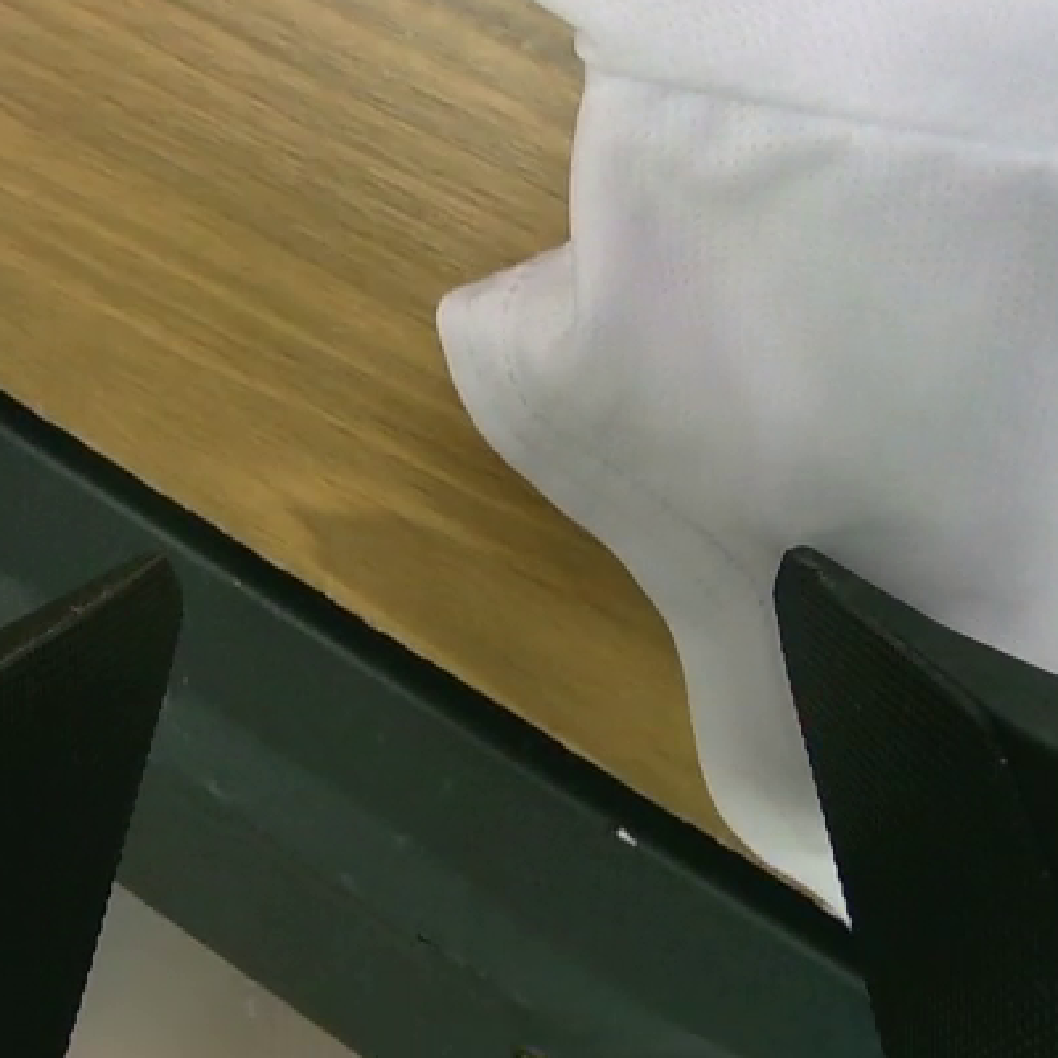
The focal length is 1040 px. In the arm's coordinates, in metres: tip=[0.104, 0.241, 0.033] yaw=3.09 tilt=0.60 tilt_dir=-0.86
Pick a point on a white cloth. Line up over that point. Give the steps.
White cloth: at (948, 284)
Where the gripper would land: (535, 502)
Error right in the picture ≈ 0.056 m
Error up in the picture ≈ 0.044 m
Picture right, in the arm's axes = (cos(yaw), sin(yaw)) = (cos(3.09), sin(3.09)) = (-0.999, 0.052)
Picture up, in the arm's axes = (-sin(yaw), cos(yaw)) = (-0.052, -0.999)
Move = error right * picture right + error up * picture up = 0.056 * (-0.999, 0.052) + 0.044 * (-0.052, -0.999) = (-0.058, -0.041) m
Goal = tip + move = (0.104, 0.241) + (-0.058, -0.041) = (0.046, 0.200) m
Length of the move = sqrt((-0.058)^2 + (-0.041)^2) = 0.071 m
Lined up before the move (within 0.02 m)? 0.071 >= 0.02, so no
